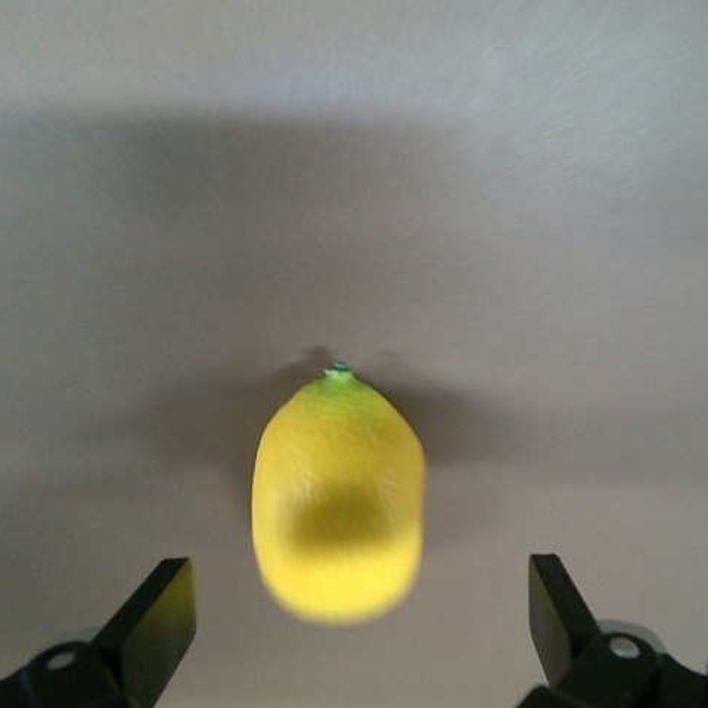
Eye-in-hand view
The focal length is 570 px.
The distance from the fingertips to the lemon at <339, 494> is 2 centimeters.
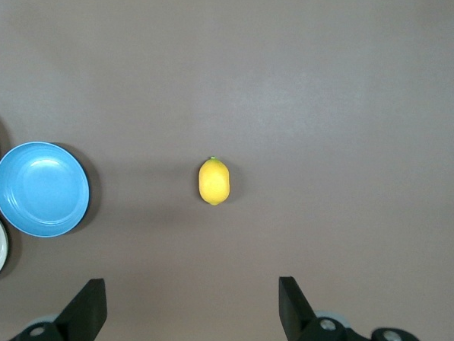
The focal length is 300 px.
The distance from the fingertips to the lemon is 37 centimeters.
